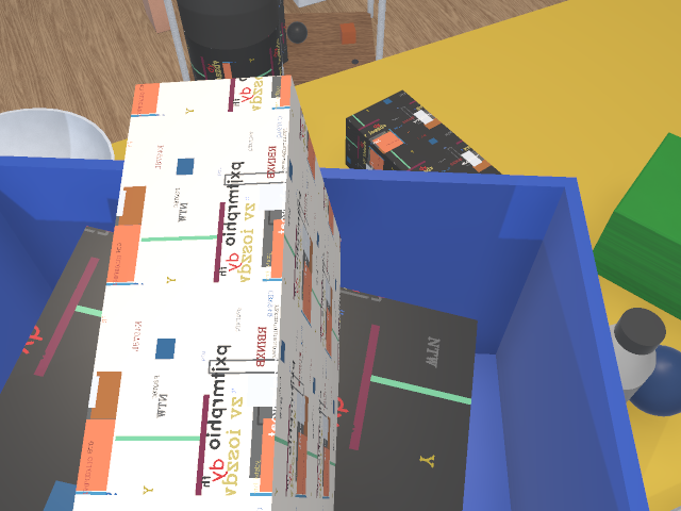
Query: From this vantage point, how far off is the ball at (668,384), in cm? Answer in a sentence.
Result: The z-distance from the camera to the ball at (668,384) is 49.5 cm.
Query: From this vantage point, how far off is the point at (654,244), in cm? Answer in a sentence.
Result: The z-distance from the camera to the point at (654,244) is 54.8 cm.
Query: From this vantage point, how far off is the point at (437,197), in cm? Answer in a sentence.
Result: The z-distance from the camera to the point at (437,197) is 40.2 cm.
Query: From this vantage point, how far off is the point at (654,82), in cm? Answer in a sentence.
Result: The z-distance from the camera to the point at (654,82) is 78.2 cm.
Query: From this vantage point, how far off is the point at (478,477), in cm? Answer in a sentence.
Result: The z-distance from the camera to the point at (478,477) is 50.2 cm.
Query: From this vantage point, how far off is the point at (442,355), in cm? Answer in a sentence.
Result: The z-distance from the camera to the point at (442,355) is 38.8 cm.
